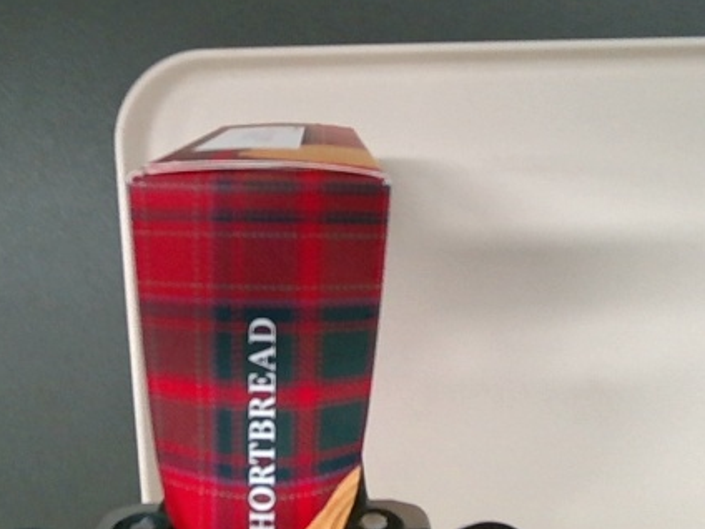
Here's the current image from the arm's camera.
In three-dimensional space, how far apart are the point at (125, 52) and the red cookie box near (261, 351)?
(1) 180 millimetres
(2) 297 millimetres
1
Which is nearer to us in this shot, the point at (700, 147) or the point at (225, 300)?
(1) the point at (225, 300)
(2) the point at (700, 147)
1
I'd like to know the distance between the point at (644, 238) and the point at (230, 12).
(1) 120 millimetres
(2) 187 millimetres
2
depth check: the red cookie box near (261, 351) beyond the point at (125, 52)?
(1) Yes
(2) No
2
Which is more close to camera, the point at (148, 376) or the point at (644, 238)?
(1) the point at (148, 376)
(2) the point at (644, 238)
1
